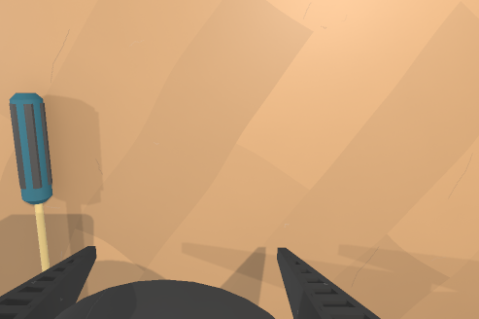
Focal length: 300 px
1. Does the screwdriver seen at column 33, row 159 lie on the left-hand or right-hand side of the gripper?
It's left for the screwdriver seen at column 33, row 159.
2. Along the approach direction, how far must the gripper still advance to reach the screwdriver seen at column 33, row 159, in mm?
10 mm more.
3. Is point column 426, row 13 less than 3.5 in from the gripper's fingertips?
No
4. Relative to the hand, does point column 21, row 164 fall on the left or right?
Point column 21, row 164? left.
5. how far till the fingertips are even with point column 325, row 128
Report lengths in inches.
Point column 325, row 128 is 0.7 in ahead.
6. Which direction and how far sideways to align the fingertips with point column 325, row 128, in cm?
Estimate: 7.3 cm right.
